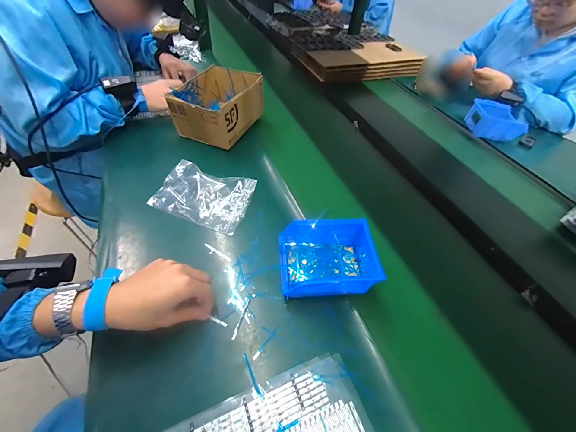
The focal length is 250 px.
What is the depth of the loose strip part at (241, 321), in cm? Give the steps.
Opposite edges: (250, 299), (232, 340)
True span: about 6.6 cm
Span in the image = sqrt((250 - 232)^2 + (340 - 299)^2) = 45 px
Distance = focal length * true span / span in the image = 250 * 6.6 / 45 = 36.7 cm
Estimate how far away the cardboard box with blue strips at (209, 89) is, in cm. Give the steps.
Opposite edges: (167, 103), (263, 103)
True span: about 24.6 cm
Span in the image = 263 - 167 = 96 px
Distance = focal length * true span / span in the image = 250 * 24.6 / 96 = 64.1 cm
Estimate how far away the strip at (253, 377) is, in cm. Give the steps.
Opposite edges: (243, 354), (262, 400)
True span: about 6.4 cm
Span in the image = sqrt((262 - 243)^2 + (400 - 354)^2) = 50 px
Distance = focal length * true span / span in the image = 250 * 6.4 / 50 = 32.0 cm
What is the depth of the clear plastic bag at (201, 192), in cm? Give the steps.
Opposite edges: (164, 179), (246, 210)
True span: about 17.4 cm
Span in the image = sqrt((246 - 164)^2 + (210 - 179)^2) = 88 px
Distance = focal length * true span / span in the image = 250 * 17.4 / 88 = 49.4 cm
